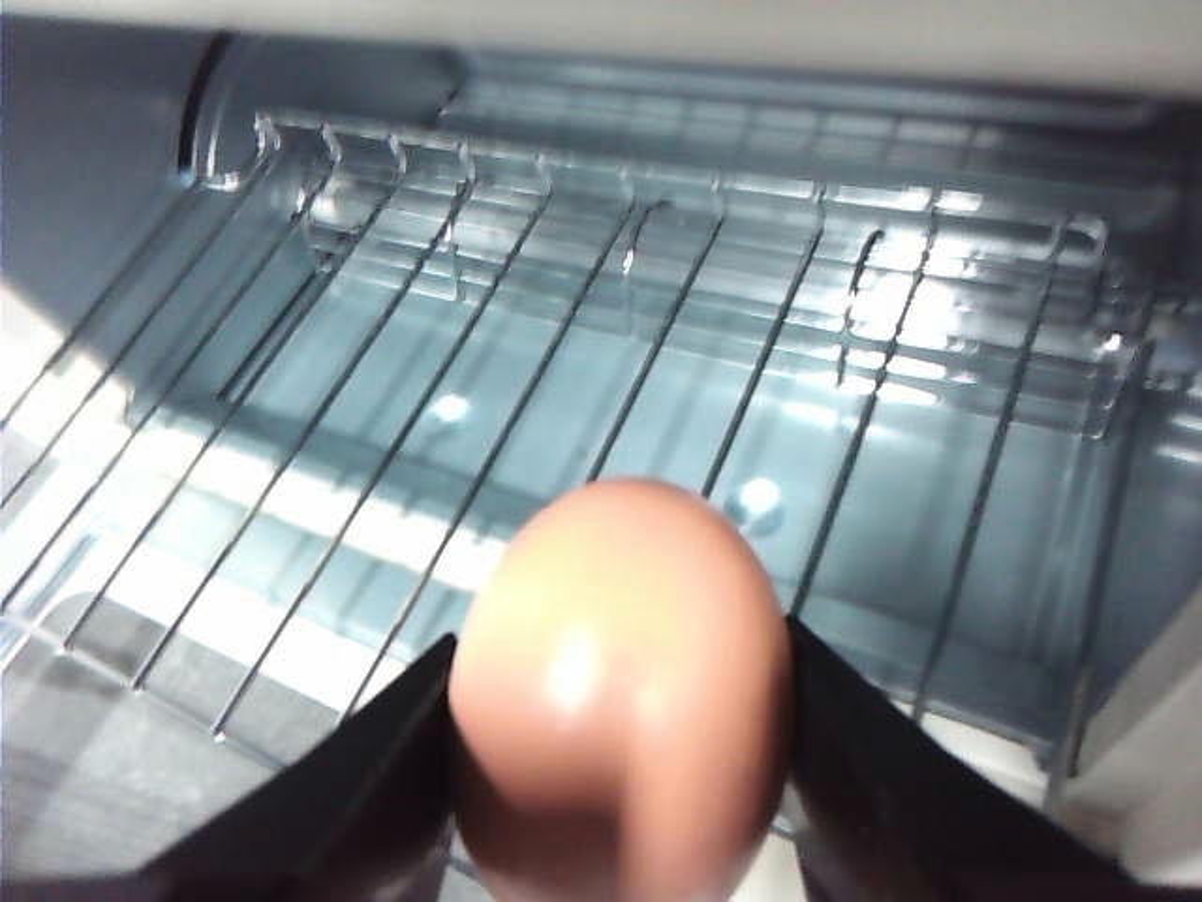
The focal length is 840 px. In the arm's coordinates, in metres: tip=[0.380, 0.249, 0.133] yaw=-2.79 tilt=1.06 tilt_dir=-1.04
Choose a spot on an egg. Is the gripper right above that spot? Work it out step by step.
Egg: at (624, 668)
Going straight down, the gripper lands at: (623, 652)
Offset right in the image ≈ 0.009 m
Offset up in the image ≈ -0.017 m
Image right, in the arm's axes = (cos(yaw), sin(yaw)) = (cos(-2.79), sin(-2.79)) = (-0.939, -0.344)
Image up, in the arm's axes = (-sin(yaw), cos(yaw)) = (0.344, -0.939)
Move = offset right * image right + offset up * image up = 0.009 * (-0.939, -0.344) + (-0.017) * (0.344, -0.939) = (-0.014, 0.013) m
New position = tip + move = (0.380, 0.249) + (-0.014, 0.013) = (0.366, 0.262) m
Distance to move = sqrt((-0.014)^2 + 0.013^2) = 0.019 m
Lined up (within 0.02 m)? 0.019 < 0.02, so yes
